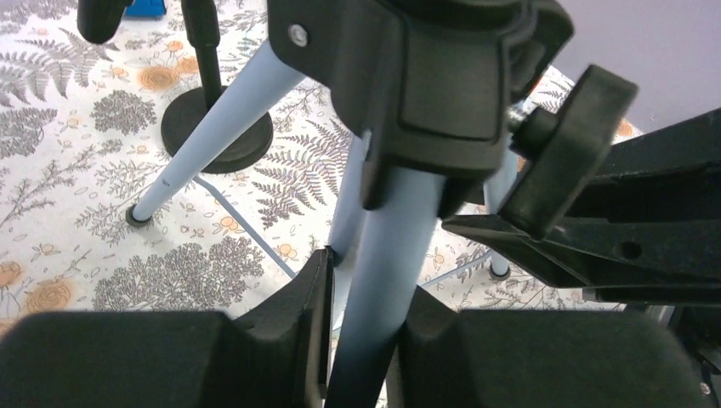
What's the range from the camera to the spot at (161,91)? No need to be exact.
Roughly 40 cm from the viewpoint.
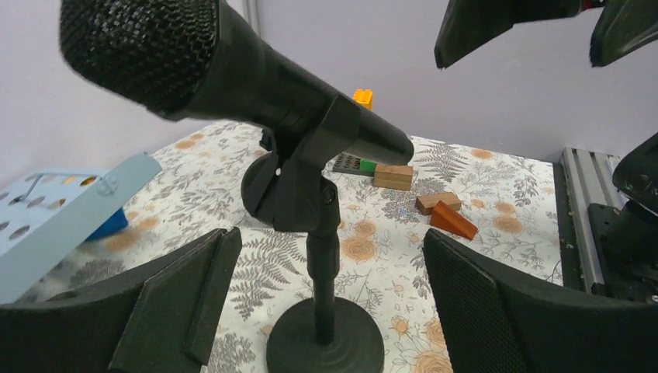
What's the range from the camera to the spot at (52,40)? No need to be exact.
Roughly 47 cm from the viewpoint.
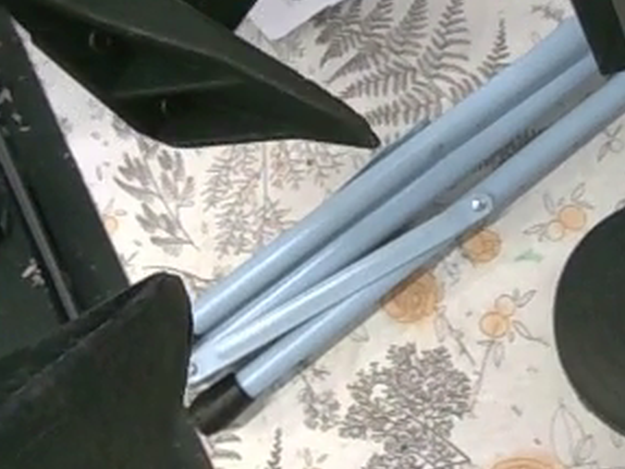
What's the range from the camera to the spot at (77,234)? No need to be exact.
Roughly 51 cm from the viewpoint.
